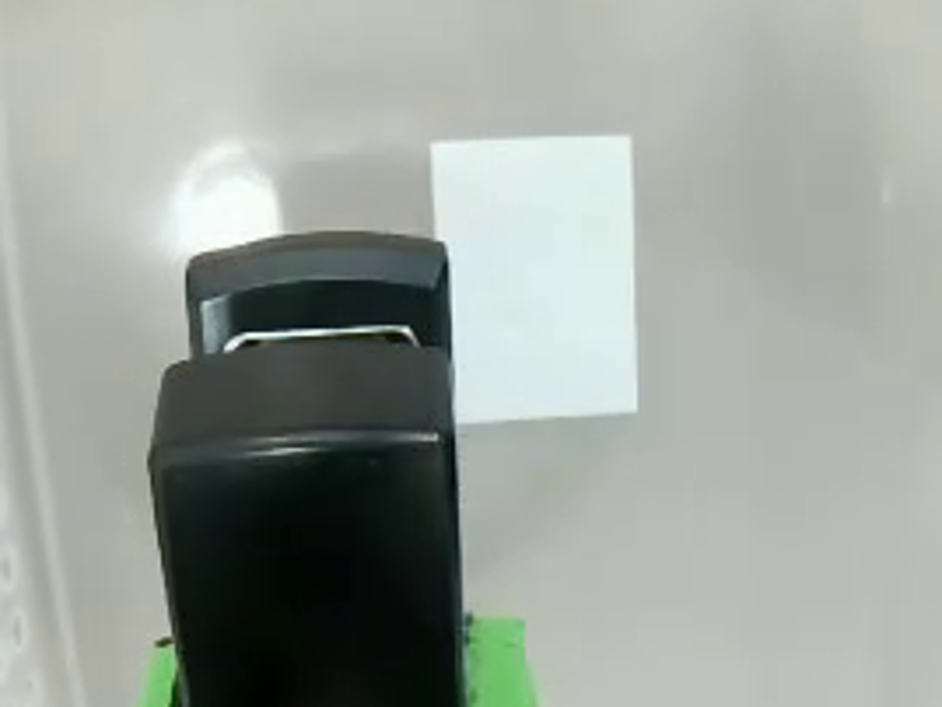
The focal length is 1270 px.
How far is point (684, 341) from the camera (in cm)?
22.5
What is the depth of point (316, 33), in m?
0.208
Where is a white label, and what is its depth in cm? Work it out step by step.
Position in the image: (534, 208)
Opposite edges: (531, 142), (543, 419)
Size in the image = √((543 - 531)² + (419 - 142)²) = 277 px
Actual size ≈ 4.9 cm
Depth = focal length × actual size / size in the image = 1270 × 4.9 / 277 = 22.5 cm
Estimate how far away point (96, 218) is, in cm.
21.3
